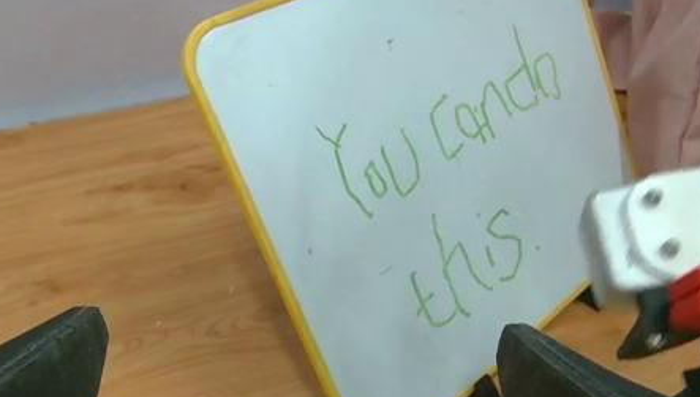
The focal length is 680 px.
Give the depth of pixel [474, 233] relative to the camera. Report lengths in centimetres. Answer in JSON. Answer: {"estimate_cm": 46.3}
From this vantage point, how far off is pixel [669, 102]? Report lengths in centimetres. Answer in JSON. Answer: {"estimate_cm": 54.8}
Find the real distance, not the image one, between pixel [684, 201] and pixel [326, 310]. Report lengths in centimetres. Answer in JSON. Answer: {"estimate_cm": 20.4}
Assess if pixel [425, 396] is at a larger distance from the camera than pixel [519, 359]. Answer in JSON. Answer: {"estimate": true}
